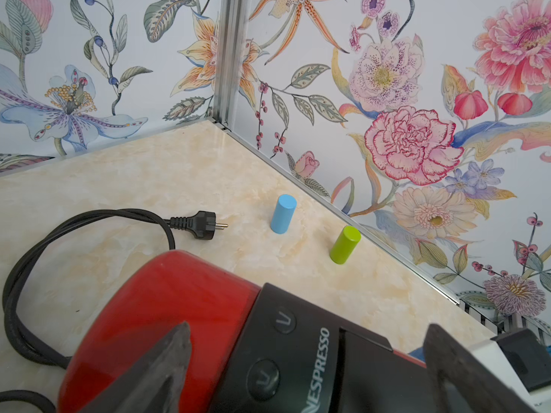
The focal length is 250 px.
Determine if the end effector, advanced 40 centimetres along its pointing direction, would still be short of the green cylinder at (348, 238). No.
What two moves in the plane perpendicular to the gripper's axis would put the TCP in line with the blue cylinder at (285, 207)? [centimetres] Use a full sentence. To center the blue cylinder at (285, 207) on the tool axis, the gripper moves 3.4 centimetres left and 9.7 centimetres down.
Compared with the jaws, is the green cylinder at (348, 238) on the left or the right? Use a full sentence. Compared with the jaws, the green cylinder at (348, 238) is off to the right.
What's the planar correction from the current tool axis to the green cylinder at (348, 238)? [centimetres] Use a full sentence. The in-plane displacement from the gripper axis to the green cylinder at (348, 238) amounts to 6.0 centimetres right and 13.7 centimetres down.
